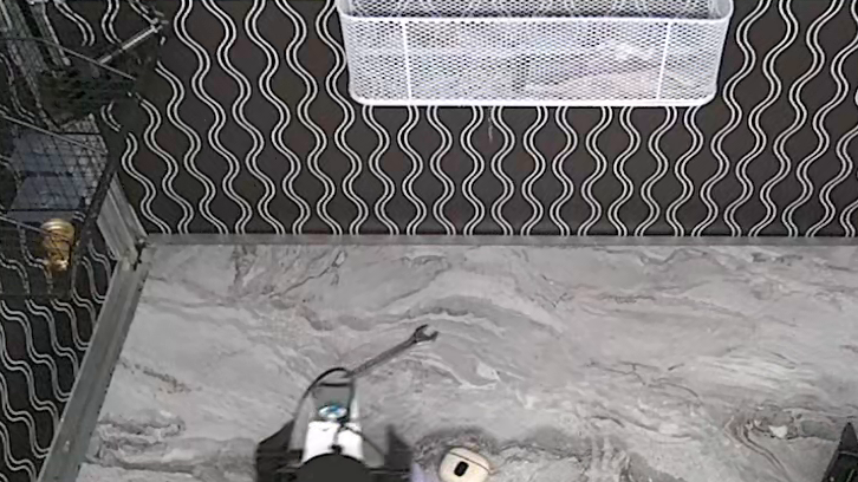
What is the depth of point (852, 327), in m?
1.146
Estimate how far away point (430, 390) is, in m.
1.073
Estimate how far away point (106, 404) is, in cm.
106.7
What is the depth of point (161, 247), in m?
1.240
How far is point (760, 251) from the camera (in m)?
1.235
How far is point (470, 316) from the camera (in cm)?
115.3
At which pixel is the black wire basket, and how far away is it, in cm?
(2, 184), 95.7 cm
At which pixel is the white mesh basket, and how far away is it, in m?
(469, 26), 0.611 m
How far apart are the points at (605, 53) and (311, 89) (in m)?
0.373
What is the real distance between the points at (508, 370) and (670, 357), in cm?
20.6
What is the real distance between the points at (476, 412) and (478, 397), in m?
0.025
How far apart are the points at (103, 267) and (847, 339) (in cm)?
101.0
